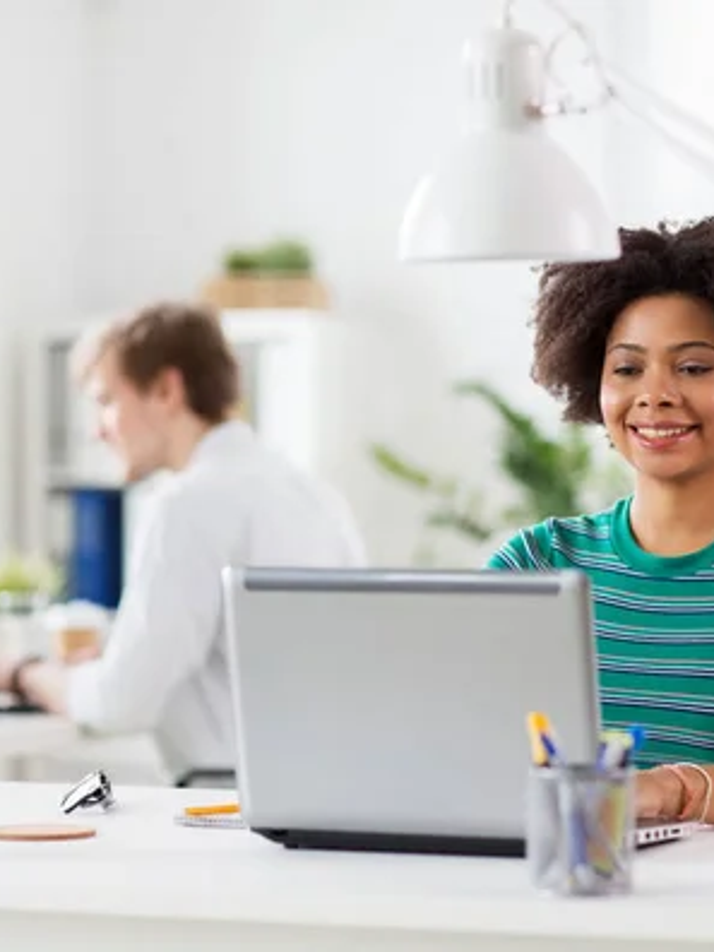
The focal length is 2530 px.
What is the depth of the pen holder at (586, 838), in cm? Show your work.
Opposite edges: (580, 764), (580, 896)
Real size parallel to the image plane ≈ 11.1 cm
Size in the image = 896 − 764 = 132 px
Depth = focal length × real size ÷ size in the image = 2530 × 11.1 ÷ 132 = 212.8 cm
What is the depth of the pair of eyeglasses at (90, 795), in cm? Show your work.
Opposite edges: (61, 801), (114, 801)
Real size parallel to the image plane ≈ 5.7 cm
Size in the image = 114 − 61 = 53 px
Depth = focal length × real size ÷ size in the image = 2530 × 5.7 ÷ 53 = 272.1 cm
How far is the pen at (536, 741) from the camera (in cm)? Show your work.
Opposite edges: (537, 711), (537, 766)
Real size parallel to the image plane ≈ 4.8 cm
Size in the image = 766 − 711 = 55 px
Depth = focal length × real size ÷ size in the image = 2530 × 4.8 ÷ 55 = 220.8 cm
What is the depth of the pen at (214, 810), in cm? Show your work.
Opposite edges: (183, 813), (239, 807)
Real size parallel to the image plane ≈ 6.0 cm
Size in the image = √((239 − 183)² + (813 − 807)²) = 56 px
Depth = focal length × real size ÷ size in the image = 2530 × 6.0 ÷ 56 = 271.1 cm
